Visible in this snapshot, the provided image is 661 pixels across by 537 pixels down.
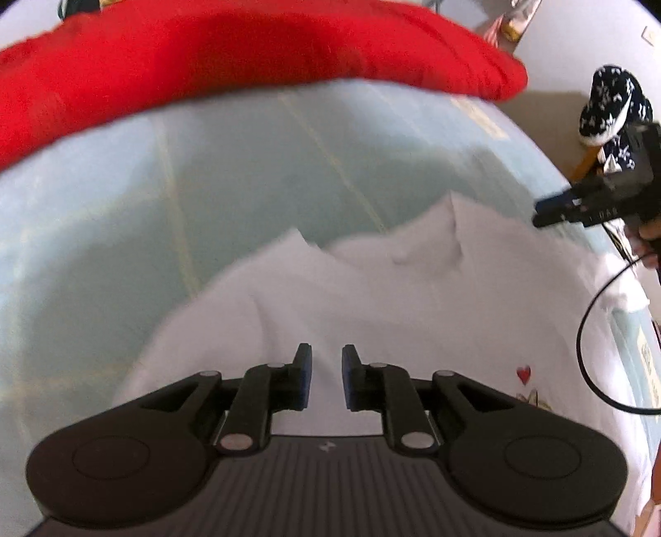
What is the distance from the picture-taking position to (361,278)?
21.7 cm

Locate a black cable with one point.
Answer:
[579, 337]

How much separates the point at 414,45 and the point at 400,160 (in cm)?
27.8

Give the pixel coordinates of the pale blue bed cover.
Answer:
(248, 186)

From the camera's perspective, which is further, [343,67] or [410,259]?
[343,67]

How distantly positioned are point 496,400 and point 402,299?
0.472ft

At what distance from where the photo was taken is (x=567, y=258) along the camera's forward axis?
310mm

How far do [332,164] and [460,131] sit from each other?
0.272 meters

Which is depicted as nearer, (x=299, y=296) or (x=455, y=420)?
(x=455, y=420)

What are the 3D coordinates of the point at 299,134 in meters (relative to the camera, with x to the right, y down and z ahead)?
(-0.031, -0.153, 0.300)

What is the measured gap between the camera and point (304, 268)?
0.209 m

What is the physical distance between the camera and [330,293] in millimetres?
204

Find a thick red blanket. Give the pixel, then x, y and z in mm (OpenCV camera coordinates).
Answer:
(207, 62), at (-138, -246, 264)

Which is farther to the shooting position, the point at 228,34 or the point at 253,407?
the point at 228,34

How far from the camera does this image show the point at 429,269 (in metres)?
0.236

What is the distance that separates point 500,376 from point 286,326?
0.164 meters

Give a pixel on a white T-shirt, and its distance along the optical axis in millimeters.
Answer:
[413, 298], 219 millimeters

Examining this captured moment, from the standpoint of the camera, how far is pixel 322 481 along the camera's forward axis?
4.9 cm

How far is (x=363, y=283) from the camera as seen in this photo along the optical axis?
21.5 cm

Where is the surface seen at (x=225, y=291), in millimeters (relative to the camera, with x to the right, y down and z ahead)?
(-66, 8, 188)

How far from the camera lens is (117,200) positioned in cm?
21.1
